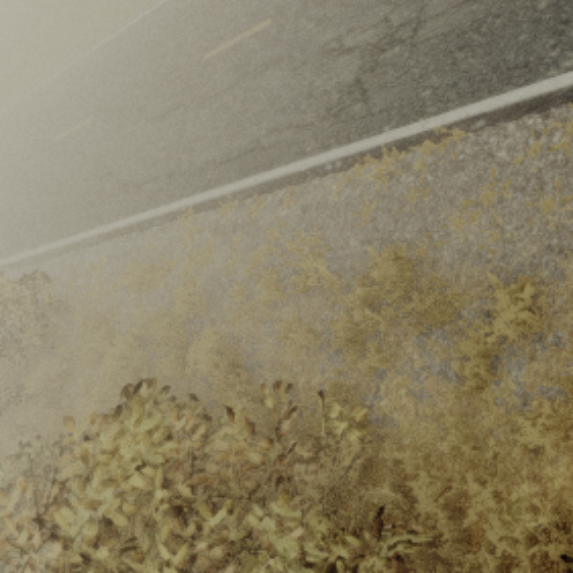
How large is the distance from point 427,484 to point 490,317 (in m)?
1.75

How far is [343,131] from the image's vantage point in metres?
9.47

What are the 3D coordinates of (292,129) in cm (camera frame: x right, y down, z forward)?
(11, -260, 1049)

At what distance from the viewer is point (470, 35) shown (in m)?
8.00

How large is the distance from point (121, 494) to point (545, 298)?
422 cm

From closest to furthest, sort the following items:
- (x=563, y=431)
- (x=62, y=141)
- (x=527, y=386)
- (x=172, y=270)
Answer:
(x=563, y=431), (x=527, y=386), (x=172, y=270), (x=62, y=141)

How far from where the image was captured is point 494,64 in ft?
24.8

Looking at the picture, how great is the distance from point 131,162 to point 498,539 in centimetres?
1127

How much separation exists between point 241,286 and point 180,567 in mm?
4877

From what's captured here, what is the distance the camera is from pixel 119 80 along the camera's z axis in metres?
17.5

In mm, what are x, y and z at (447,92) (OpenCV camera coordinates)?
(2107, -2535, 8046)

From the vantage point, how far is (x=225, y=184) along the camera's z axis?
11554 millimetres

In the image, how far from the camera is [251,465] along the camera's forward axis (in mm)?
6520

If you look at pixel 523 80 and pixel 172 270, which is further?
pixel 172 270

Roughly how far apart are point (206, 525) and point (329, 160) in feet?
17.9

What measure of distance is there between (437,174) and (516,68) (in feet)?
5.39

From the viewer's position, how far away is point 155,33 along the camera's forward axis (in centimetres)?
1698

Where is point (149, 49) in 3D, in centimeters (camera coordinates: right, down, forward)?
(-352, -620, 1675)

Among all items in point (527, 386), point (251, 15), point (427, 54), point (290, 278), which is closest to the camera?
point (527, 386)

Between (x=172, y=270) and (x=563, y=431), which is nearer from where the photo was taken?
(x=563, y=431)

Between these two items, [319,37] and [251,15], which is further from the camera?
[251,15]

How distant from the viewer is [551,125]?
22.4 feet

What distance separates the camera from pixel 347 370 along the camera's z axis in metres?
8.15
